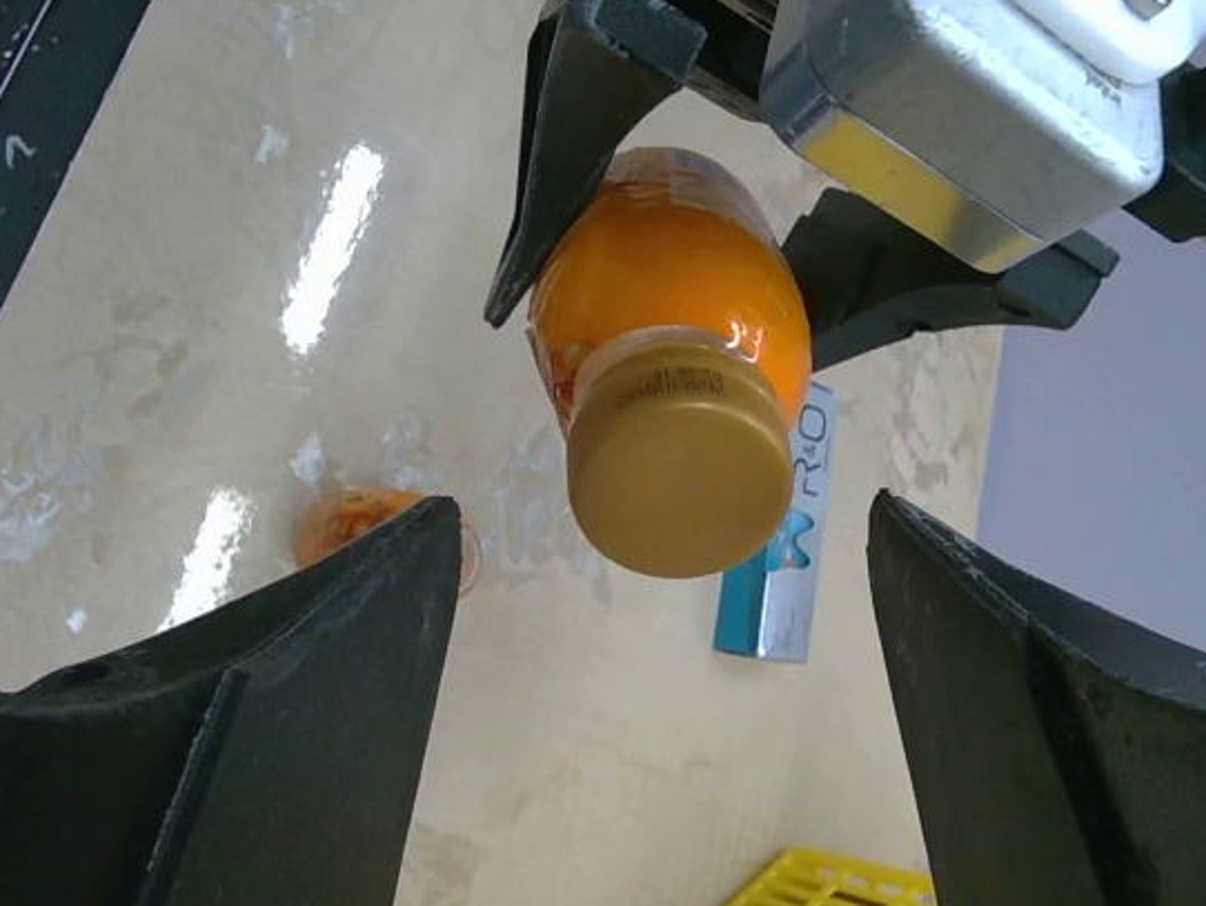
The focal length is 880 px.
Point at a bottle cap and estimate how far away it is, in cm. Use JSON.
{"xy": [679, 439], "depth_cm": 14.6}
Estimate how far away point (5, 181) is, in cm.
37.1
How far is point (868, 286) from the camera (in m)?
0.206
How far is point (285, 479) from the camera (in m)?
0.428
